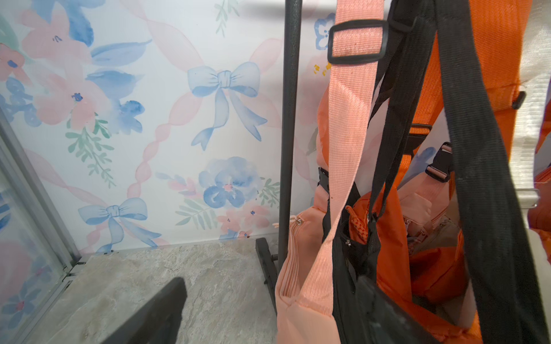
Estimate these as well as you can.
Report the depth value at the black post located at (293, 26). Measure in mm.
The black post located at (293, 26) sits about 174 millimetres away.
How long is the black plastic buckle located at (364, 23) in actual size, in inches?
around 1.8 inches
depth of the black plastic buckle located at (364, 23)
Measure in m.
That's 0.152 metres.
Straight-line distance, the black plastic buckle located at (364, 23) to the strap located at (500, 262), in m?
I get 0.182 metres.
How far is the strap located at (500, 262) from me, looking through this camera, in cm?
The strap located at (500, 262) sits about 12.2 centimetres away.
